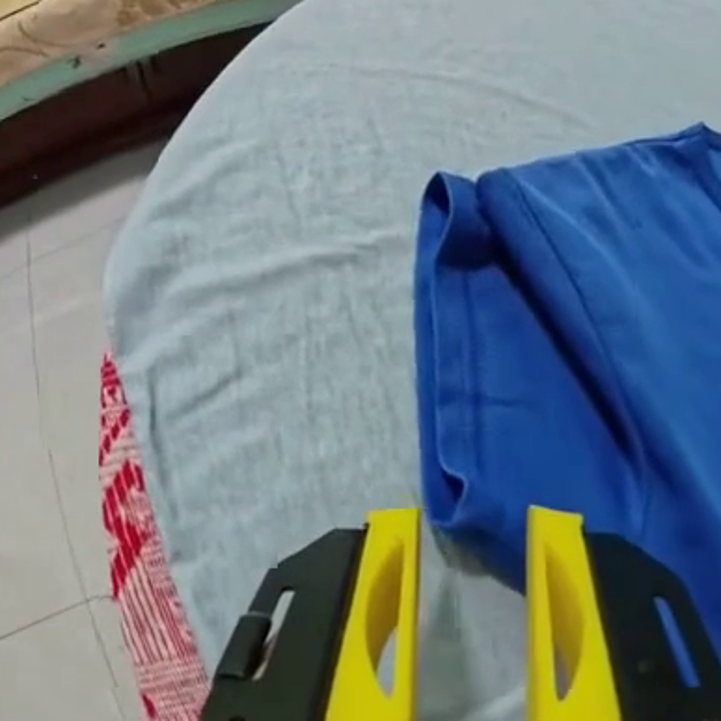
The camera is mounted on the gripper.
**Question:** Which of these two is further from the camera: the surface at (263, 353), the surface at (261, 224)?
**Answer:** The surface at (261, 224).

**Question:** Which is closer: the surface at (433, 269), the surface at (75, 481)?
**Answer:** The surface at (433, 269).

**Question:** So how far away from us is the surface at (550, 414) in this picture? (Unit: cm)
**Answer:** 25.7 centimetres.

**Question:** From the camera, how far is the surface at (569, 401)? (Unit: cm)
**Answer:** 26.0 centimetres.

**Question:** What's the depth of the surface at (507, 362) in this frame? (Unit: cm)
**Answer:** 26.9 centimetres.

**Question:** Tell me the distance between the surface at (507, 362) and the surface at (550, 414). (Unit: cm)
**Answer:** 3.5 centimetres.

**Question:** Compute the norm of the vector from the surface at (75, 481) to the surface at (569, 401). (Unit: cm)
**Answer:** 111.8 centimetres.

